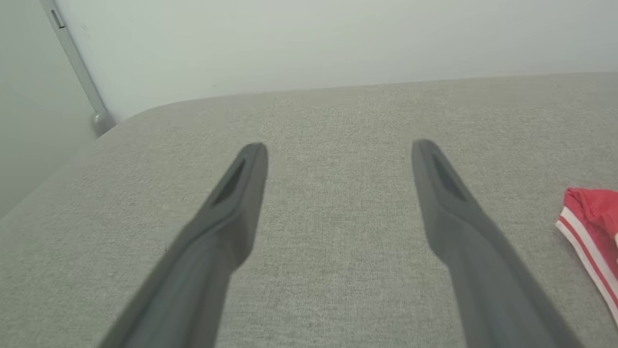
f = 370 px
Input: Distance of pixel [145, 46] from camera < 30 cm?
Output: no
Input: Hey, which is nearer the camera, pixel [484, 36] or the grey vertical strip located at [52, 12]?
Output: Pixel [484, 36], I think.
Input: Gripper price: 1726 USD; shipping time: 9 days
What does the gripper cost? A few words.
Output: 1726 USD
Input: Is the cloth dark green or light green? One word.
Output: Red
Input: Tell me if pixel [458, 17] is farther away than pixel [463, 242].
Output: yes
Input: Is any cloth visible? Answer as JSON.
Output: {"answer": "yes"}
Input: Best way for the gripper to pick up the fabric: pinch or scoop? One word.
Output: Pinch
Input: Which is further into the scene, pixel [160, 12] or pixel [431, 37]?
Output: Farther: pixel [160, 12]
